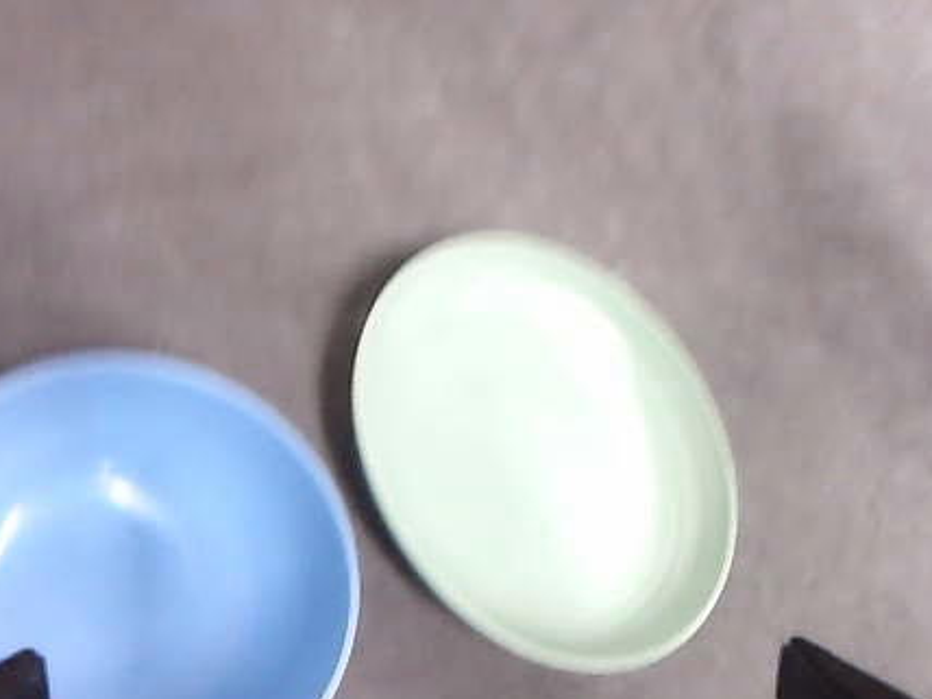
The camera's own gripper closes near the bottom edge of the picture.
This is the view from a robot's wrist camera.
[request] Please identify which of the green plate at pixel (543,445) and the blue bowl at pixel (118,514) is closest to the gripper fingertips. Answer in a sentence.
[reply] That would be the blue bowl.
